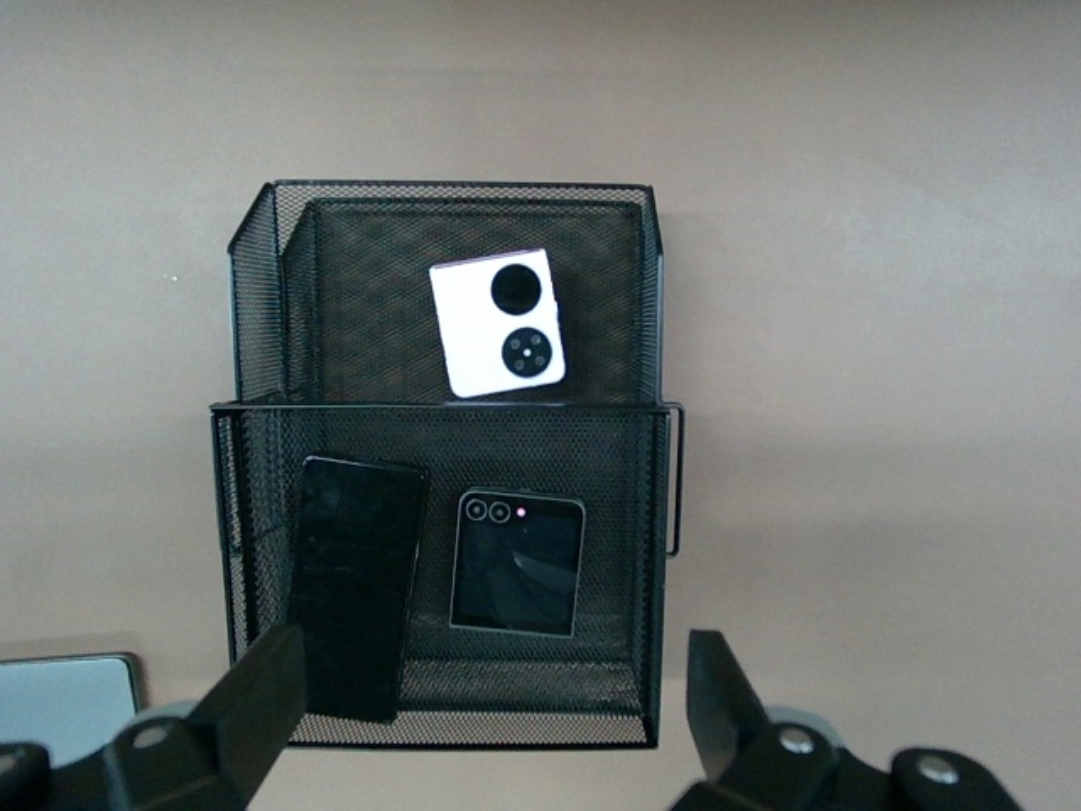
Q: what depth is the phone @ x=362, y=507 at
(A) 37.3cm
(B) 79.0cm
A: A
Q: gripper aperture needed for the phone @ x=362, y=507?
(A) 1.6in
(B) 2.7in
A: B
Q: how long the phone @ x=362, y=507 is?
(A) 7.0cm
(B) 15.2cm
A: B
